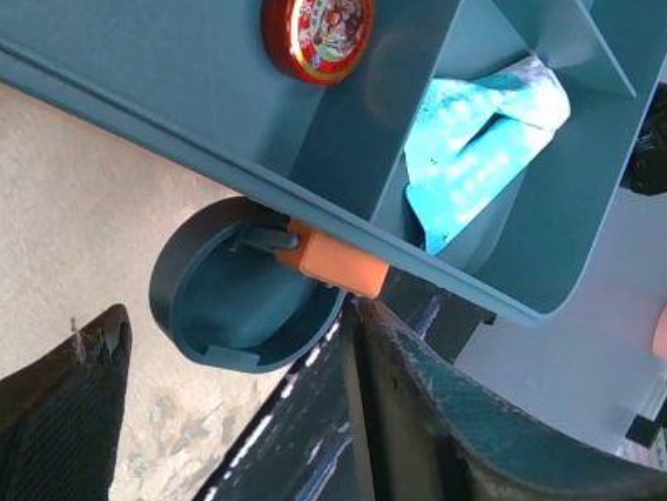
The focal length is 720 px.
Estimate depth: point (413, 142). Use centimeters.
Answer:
17.1 centimeters.
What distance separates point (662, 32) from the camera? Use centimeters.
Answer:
Depth: 22.3 centimeters.
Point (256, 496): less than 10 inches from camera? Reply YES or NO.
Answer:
NO
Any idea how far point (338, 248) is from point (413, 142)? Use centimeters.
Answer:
My estimate is 4.5 centimeters.
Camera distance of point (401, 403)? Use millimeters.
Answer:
About 100 millimeters.
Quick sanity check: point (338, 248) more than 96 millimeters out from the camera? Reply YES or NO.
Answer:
YES
